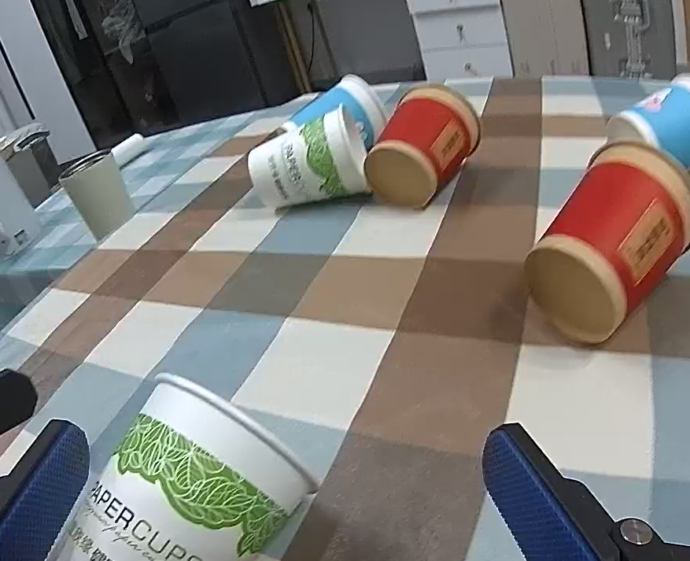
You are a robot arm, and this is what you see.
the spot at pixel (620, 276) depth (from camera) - 7.4 inches
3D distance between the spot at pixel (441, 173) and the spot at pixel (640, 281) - 7.2 inches
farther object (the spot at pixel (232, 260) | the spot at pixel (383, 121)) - the spot at pixel (383, 121)
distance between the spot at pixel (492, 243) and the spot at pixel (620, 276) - 4.8 inches
